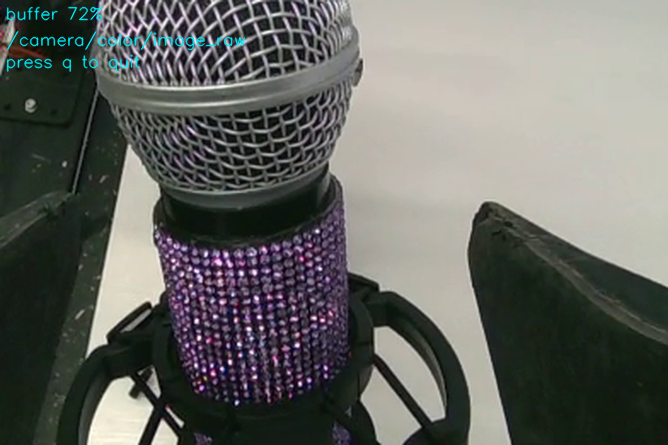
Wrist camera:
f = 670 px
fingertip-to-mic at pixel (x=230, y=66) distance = 5.0 centimetres
